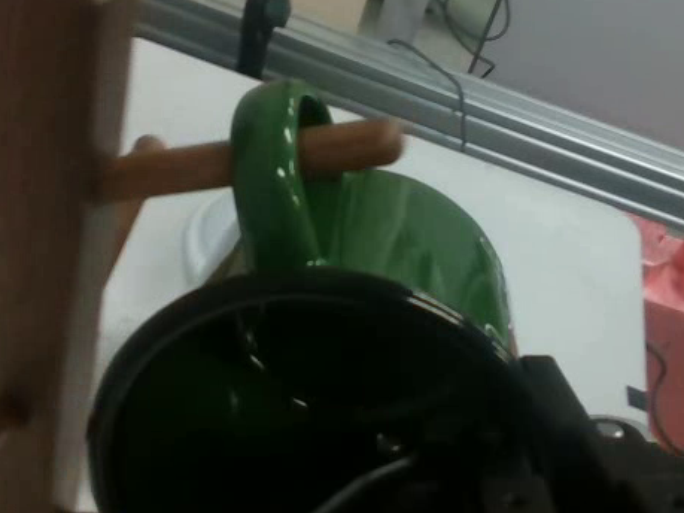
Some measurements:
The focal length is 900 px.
the wooden peg near (337, 149) z distance from camera (millimeters)	153
far object the point at (561, 58) vs the point at (43, 428)	point at (561, 58)
the point at (488, 140) observed depth (millimeters)	933
